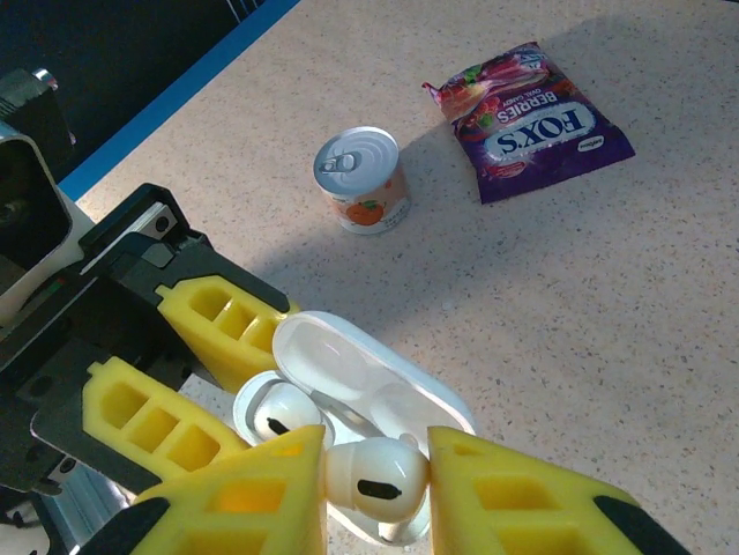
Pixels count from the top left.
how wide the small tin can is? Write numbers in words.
Sixty-five millimetres.
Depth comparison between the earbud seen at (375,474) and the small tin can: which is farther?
The small tin can.
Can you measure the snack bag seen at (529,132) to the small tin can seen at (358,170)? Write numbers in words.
One hundred fifty millimetres.
